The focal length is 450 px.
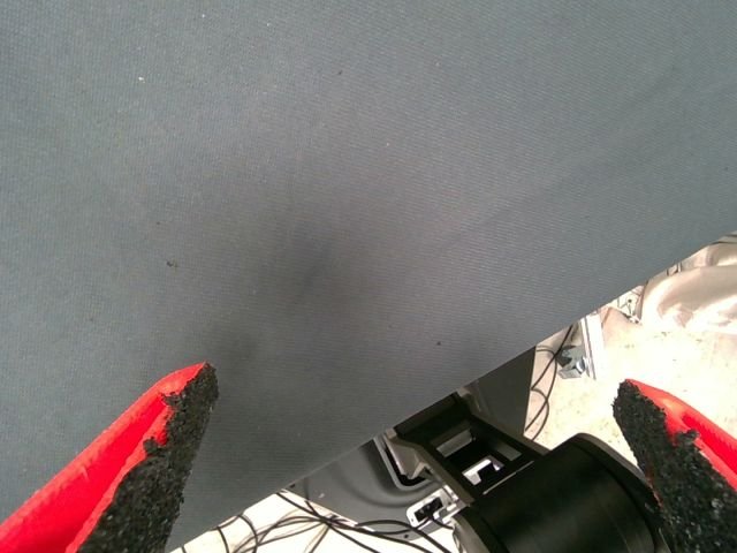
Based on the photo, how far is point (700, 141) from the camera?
0.632ft

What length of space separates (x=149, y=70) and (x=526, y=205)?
0.133m

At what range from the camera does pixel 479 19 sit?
0.493ft

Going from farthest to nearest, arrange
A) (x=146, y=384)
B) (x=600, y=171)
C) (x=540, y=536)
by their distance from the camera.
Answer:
(x=540, y=536), (x=600, y=171), (x=146, y=384)

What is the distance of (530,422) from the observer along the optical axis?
1289mm

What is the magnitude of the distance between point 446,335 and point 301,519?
1.130m

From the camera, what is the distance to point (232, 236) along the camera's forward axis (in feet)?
0.455

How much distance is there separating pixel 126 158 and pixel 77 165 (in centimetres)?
1.2

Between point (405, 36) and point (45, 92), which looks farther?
point (405, 36)

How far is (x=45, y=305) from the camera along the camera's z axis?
0.126 metres

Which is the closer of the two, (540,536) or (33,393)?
(33,393)

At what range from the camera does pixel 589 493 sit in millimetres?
410

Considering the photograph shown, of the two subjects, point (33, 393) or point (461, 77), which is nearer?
point (33, 393)

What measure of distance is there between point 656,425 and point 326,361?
102 mm

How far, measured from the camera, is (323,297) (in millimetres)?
152

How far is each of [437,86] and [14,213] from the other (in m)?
0.131

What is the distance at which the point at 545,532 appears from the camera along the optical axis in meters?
0.397

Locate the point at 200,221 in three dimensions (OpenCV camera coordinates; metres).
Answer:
(-0.053, -0.018, 0.135)

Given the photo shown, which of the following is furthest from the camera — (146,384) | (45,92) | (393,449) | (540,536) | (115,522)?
(393,449)

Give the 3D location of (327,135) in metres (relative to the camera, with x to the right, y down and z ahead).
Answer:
(-0.016, -0.046, 0.142)

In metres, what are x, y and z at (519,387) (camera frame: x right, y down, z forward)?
(0.279, 0.207, 0.867)

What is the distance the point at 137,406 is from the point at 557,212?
15.8cm

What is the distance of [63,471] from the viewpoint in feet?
0.214
